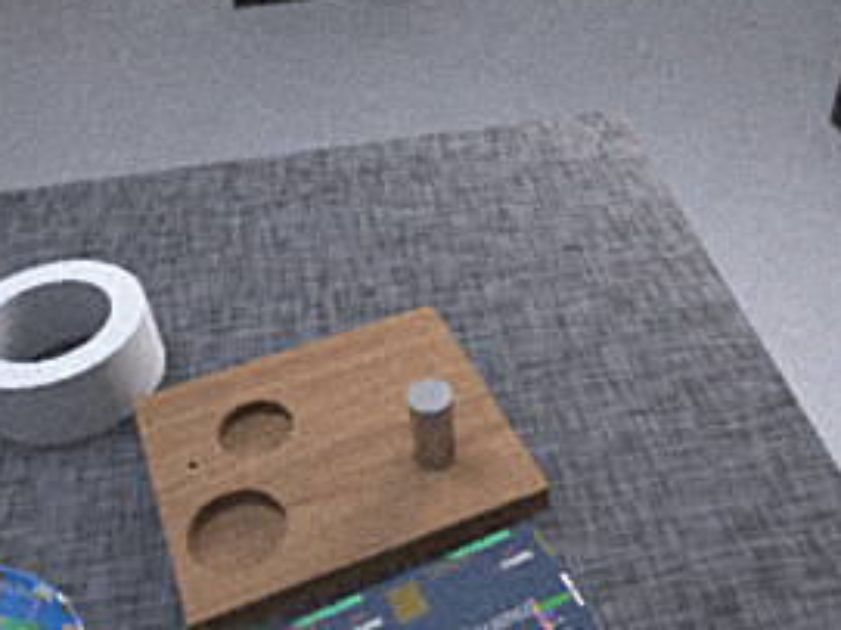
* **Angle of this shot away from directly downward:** 49 deg
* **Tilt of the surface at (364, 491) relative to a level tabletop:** 0 deg
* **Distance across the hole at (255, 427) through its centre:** 4.3 cm
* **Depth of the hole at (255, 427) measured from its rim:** 1.1 cm
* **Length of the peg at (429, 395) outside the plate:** 4.7 cm
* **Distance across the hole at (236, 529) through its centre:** 5.2 cm
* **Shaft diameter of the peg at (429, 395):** 2.3 cm
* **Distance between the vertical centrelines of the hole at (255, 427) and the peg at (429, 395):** 10.6 cm
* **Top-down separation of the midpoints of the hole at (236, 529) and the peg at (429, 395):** 11.1 cm
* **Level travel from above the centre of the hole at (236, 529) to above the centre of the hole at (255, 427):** 7.0 cm
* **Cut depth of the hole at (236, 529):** 1.3 cm
